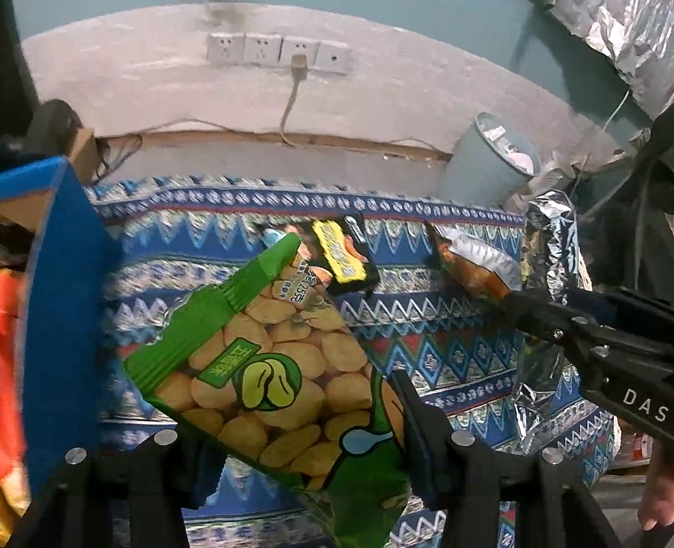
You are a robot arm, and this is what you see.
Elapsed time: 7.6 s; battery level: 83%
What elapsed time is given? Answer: 7.6 s
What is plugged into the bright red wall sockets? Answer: The sockets are white; a cable is plugged in.
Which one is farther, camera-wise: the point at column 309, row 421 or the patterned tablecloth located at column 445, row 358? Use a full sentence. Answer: As for the point at column 309, row 421 and the patterned tablecloth located at column 445, row 358, the farther away is the patterned tablecloth located at column 445, row 358.
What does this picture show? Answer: A black gripper holds a green snack packet with a nut design above a blue patterned cloth, with other packets, a bin and a row of wall sockets behind.
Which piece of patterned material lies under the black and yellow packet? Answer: The blue patterned cloth
